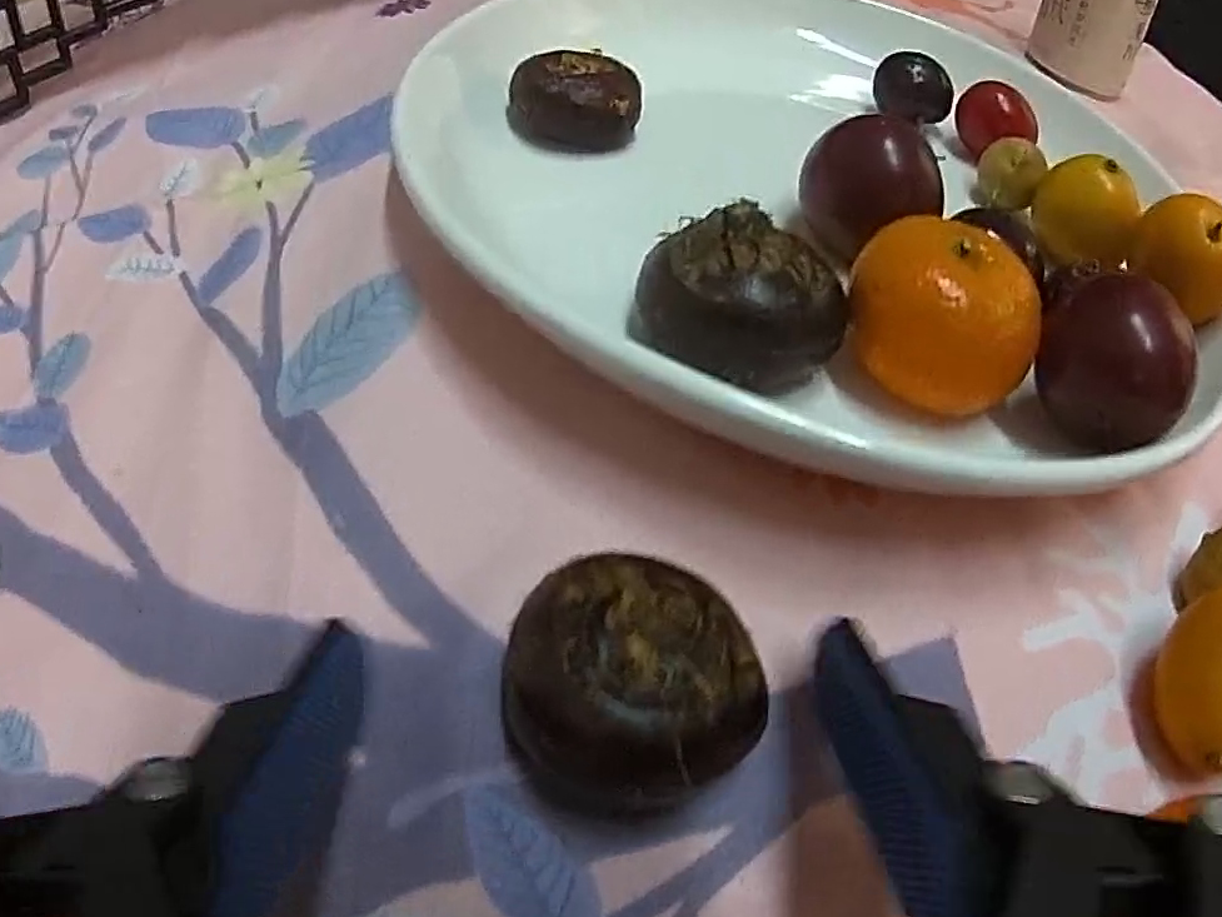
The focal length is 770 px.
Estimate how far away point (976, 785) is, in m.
0.074
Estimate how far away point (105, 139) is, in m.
0.233
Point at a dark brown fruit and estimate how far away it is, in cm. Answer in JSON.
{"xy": [631, 669], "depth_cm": 10.1}
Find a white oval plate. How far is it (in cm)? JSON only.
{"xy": [748, 65], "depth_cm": 26.6}
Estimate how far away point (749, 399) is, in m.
0.120
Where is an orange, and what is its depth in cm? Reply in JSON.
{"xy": [943, 302], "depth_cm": 13.8}
